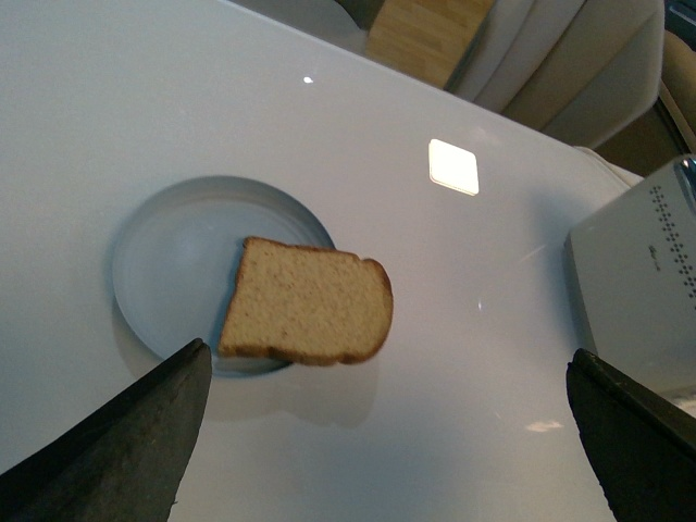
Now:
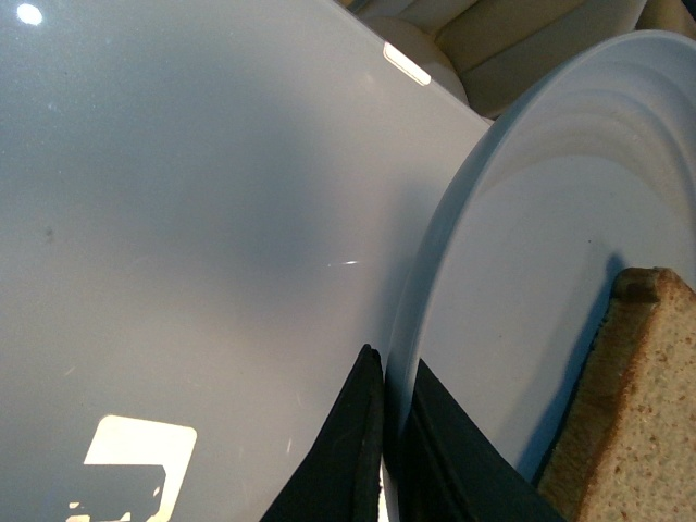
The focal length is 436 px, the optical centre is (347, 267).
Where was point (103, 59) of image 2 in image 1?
[335, 142]
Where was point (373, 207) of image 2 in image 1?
[521, 211]
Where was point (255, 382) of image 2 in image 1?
[486, 335]
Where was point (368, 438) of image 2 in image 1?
on the gripper
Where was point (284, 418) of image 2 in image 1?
[516, 364]
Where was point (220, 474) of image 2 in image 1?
[485, 405]
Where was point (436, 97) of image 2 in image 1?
[535, 137]
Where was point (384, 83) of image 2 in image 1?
[496, 133]
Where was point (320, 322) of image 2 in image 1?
[516, 292]
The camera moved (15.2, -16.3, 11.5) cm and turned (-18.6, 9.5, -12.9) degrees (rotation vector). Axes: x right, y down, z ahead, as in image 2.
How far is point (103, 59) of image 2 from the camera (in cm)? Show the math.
Same point in image 1: (335, 142)
Lens distortion: small
With the camera's turn undone = (335, 142) rotated by (18.6, -9.5, 12.9) degrees = (305, -44)
Shift in x = 305 - 103 = 202 px
Pixels from centre = 305 - 347 = -42 px
Depth = (focal length * move right - pixels from centre * move ahead) / shift = (436 * 15.2 - (-42) * 11.5) / 202 = (6627.2 - (-483)) / 202 = 7110.2 / 202 = 35.2 cm
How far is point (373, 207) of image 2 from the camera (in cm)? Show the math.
Same point in image 1: (521, 211)
Lens distortion: small
With the camera's turn undone = (521, 211) rotated by (18.6, -9.5, 12.9) degrees = (477, 99)
Shift in y = 99 - 207 = -108 px
Pixels from centre = 99 - 267 = -168 px
Depth = (focal length * move down - pixels from centre * move ahead) / shift = (436 * (-16.3) - (-168) * 11.5) / (-108) = (-7106.8 - (-1932)) / (-108) = -5174.8 / (-108) = 47.9 cm
